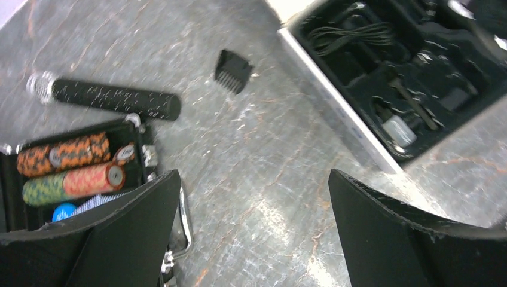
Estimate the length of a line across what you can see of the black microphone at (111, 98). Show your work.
Real size: about 22.1 cm
Edge pixels: (27, 84), (179, 111)
Apparent size = sqrt((179 - 27)^2 + (111 - 84)^2) = 154 px
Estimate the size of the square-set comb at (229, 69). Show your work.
Real size: about 4.9 cm
Edge pixels: (217, 63), (247, 80)
Apparent size = sqrt((247 - 217)^2 + (80 - 63)^2) = 34 px
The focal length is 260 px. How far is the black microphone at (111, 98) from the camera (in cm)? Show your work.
Distance from the camera = focal length * real size / apparent size = 260 * 22.1 / 154 = 37.3 cm
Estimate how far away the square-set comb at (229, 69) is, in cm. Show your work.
Distance from the camera = focal length * real size / apparent size = 260 * 4.9 / 34 = 37.5 cm
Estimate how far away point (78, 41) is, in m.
0.415
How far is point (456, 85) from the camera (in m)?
0.272
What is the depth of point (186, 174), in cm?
36.9
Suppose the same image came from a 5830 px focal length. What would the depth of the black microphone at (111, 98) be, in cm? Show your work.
Distance from the camera = focal length * real size / apparent size = 5830 * 22.1 / 154 = 836.6 cm
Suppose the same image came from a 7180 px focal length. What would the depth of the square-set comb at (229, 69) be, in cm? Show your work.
Distance from the camera = focal length * real size / apparent size = 7180 * 4.9 / 34 = 1034.8 cm
